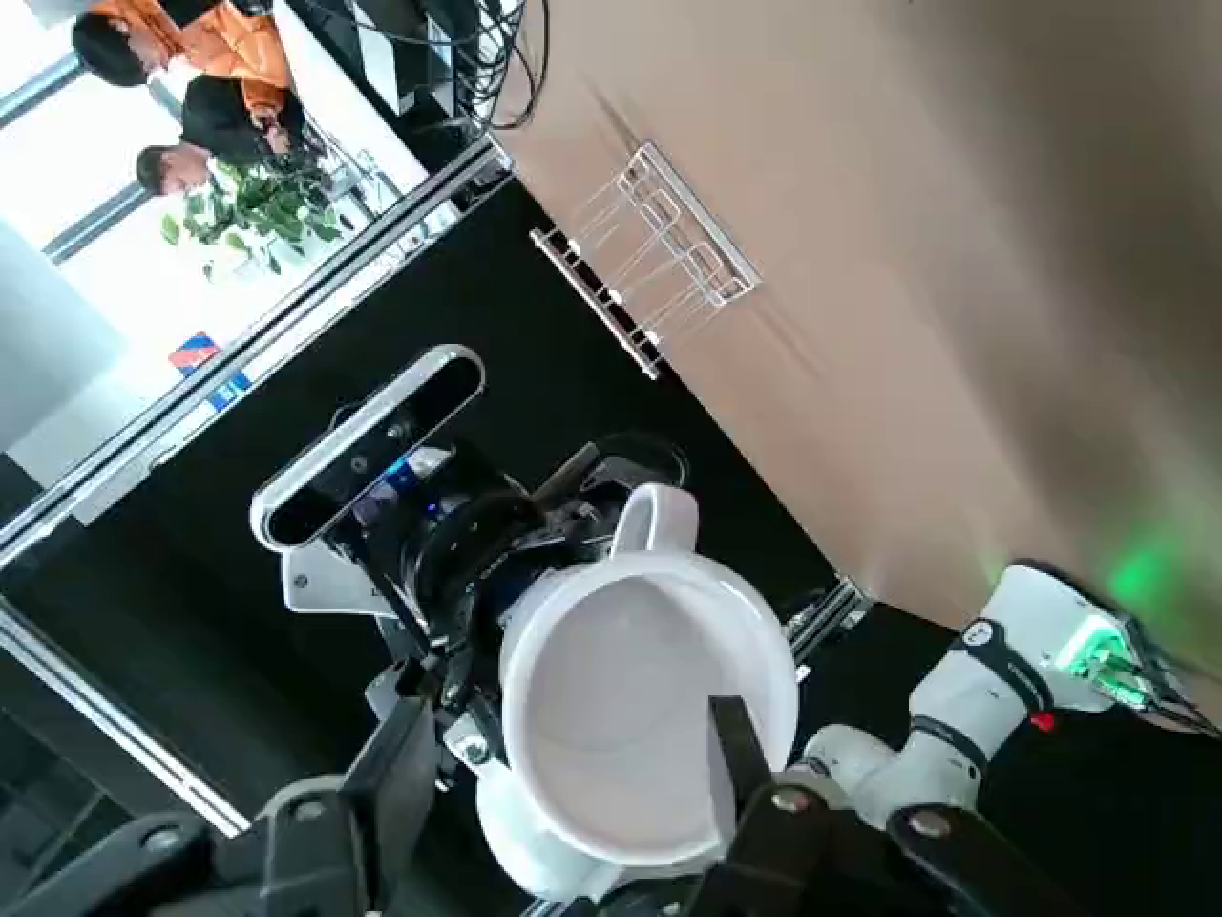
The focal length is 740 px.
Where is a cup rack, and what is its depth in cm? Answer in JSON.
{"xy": [673, 268], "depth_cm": 112.2}
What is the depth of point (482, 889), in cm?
141.1
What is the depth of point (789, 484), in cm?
143.8
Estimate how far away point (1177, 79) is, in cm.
42.5
